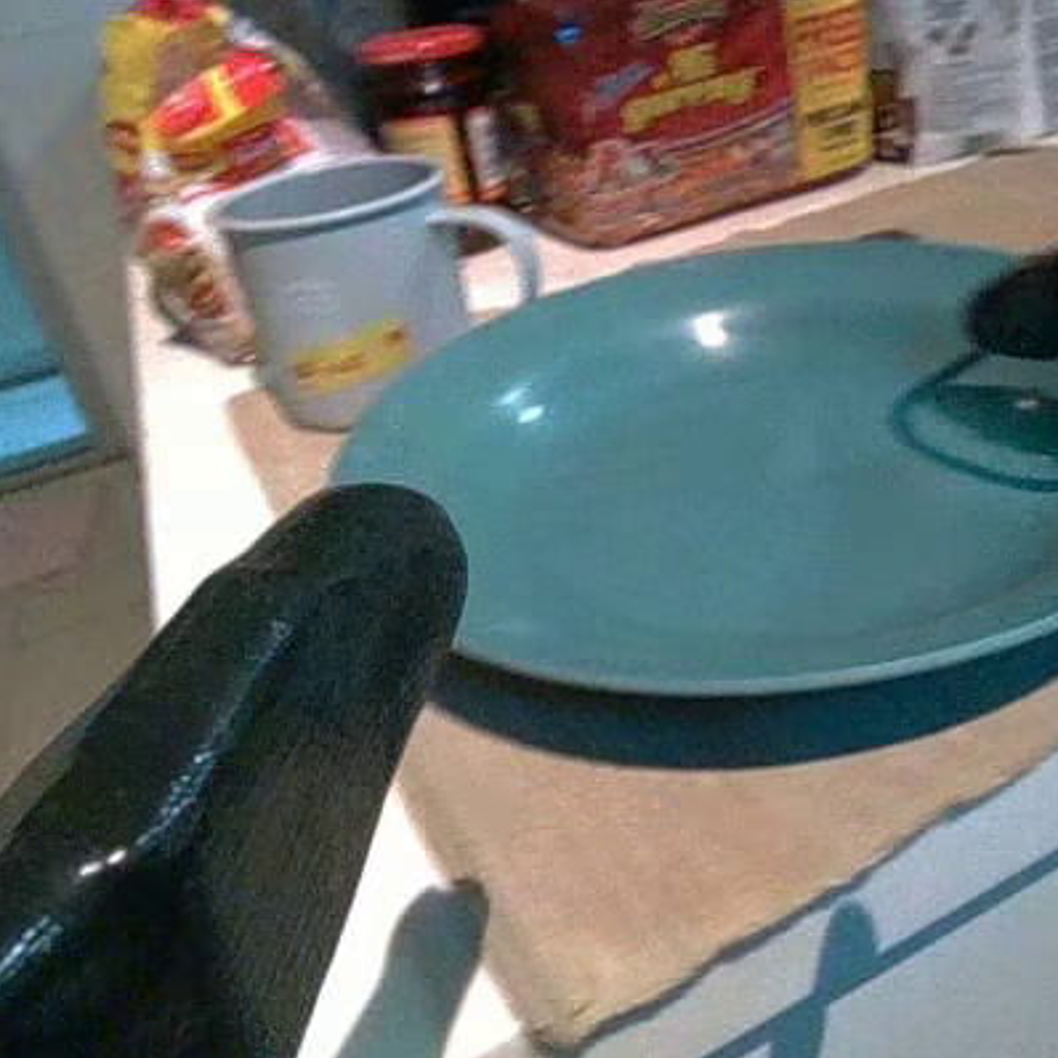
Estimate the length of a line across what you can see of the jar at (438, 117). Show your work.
True span ≈ 5.8 cm
Endpoints: (376, 128), (492, 108)
Span in the image = sqrt((492 - 376)^2 + (128 - 108)^2) = 118 px
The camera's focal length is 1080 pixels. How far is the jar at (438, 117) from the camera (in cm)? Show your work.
Depth = focal length * true span / span in the image = 1080 * 5.8 / 118 = 53.1 cm
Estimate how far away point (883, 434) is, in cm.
31.9
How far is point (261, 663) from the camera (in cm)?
6.8
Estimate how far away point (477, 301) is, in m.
0.50
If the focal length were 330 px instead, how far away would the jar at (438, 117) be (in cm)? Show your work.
Depth = focal length * true span / span in the image = 330 * 5.8 / 118 = 16.2 cm
